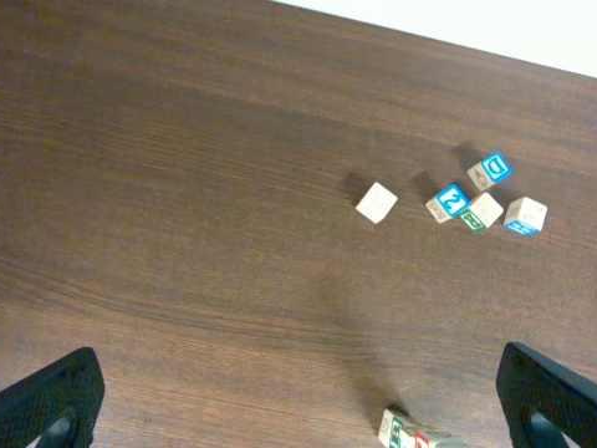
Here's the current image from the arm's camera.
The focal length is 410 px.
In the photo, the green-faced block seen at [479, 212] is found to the right of the gripper.
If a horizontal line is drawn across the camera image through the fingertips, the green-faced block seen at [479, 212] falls above it.
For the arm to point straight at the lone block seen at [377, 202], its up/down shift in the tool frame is 4.0 in down.
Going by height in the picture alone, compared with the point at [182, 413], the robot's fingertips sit higher.
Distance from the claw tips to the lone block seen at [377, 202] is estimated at 14.3 in.
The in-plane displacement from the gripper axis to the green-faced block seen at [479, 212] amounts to 7.8 in to the right and 4.5 in down.
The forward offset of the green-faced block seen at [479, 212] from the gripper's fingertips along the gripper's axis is 13.6 in.
